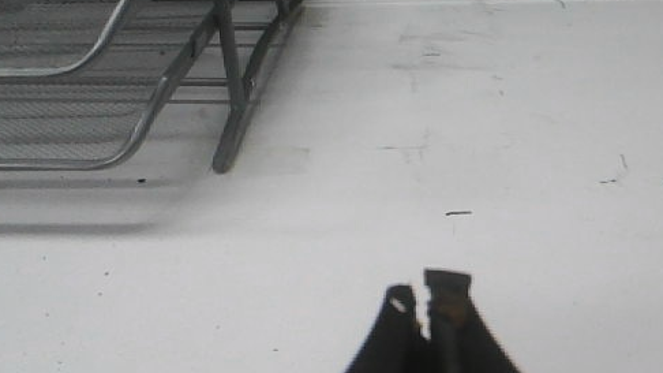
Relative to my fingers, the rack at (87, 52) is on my left.
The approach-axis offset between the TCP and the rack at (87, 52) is 22.6 cm.
